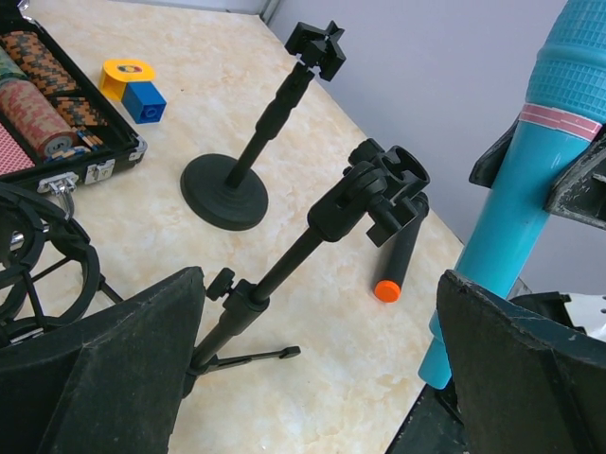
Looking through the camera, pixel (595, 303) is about 45 cm away.
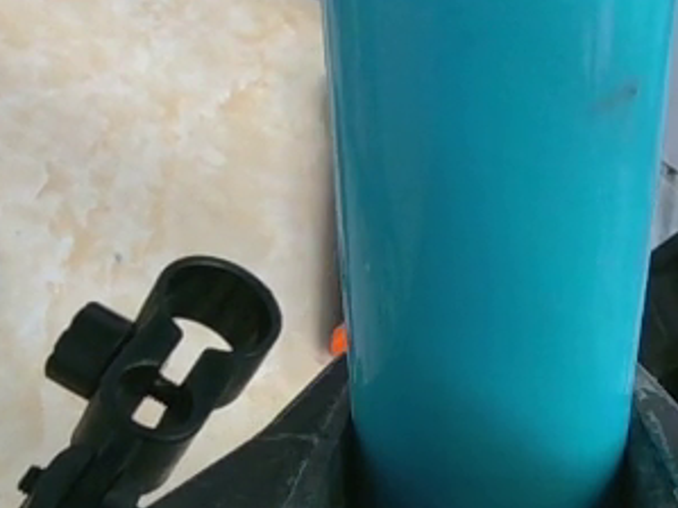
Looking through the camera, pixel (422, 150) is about 9 cm away.
